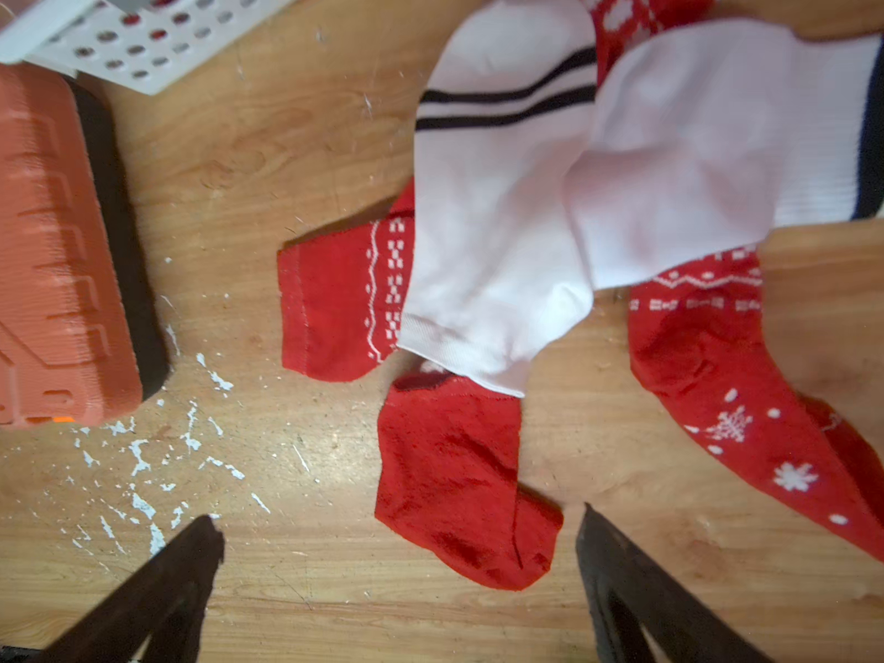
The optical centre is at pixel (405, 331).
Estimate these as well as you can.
What is the vector from the point where the gripper's fingertips close together to the red snowflake sock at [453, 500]? Camera axes: x right, y down, z forward. Unit: inches. (1.3, 2.0, 5.1)
